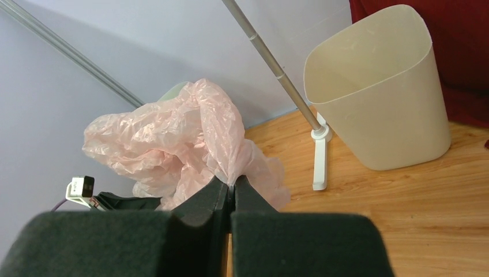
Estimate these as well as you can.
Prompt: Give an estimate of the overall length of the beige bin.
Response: 12.6 in

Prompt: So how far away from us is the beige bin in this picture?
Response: 16.2 in

